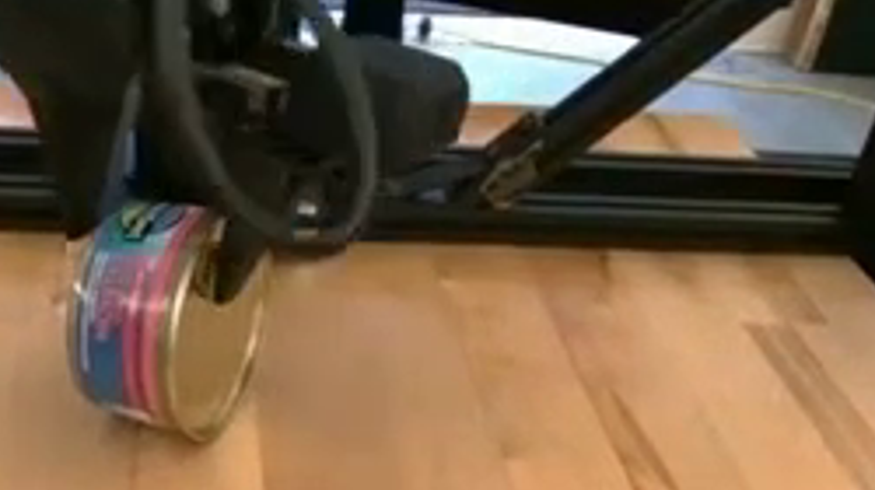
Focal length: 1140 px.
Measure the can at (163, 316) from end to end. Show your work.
Real span: about 7.9 cm
Edges: (143, 426), (183, 209)
Span in the image = sqrt((183 - 143)^2 + (426 - 209)^2) = 221 px
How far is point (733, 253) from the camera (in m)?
0.61
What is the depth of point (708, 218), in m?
0.60
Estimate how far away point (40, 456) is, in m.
0.42
